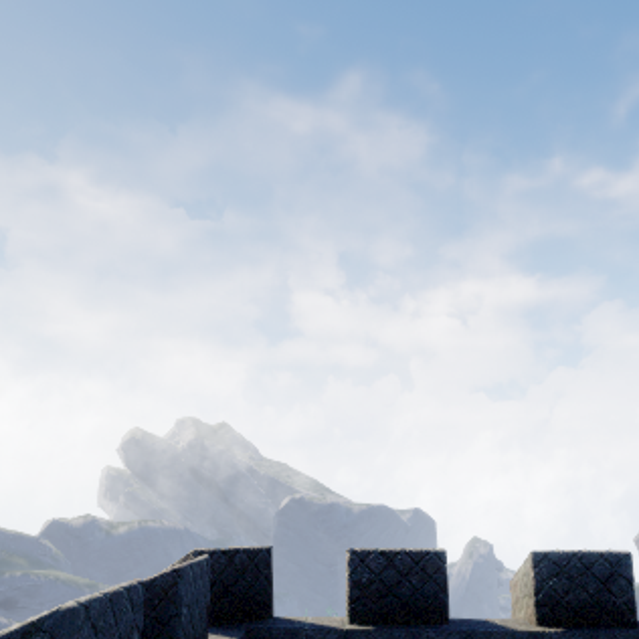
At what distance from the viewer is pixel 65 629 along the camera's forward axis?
3432mm

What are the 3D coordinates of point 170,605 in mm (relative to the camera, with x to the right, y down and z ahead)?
(-1380, 2713, 5810)

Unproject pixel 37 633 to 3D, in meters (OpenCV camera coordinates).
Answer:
(-1.55, 1.76, 3.43)

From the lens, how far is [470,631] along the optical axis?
7985 millimetres

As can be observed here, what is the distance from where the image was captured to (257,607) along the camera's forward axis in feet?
28.2

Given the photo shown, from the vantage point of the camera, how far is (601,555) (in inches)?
333

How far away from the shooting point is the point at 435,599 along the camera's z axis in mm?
8365

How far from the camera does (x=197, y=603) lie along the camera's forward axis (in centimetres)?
643

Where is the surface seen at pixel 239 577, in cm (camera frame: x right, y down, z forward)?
(-108, 358, 852)

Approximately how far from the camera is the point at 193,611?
6.24 meters

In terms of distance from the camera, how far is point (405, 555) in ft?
28.0

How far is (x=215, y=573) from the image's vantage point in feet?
27.2
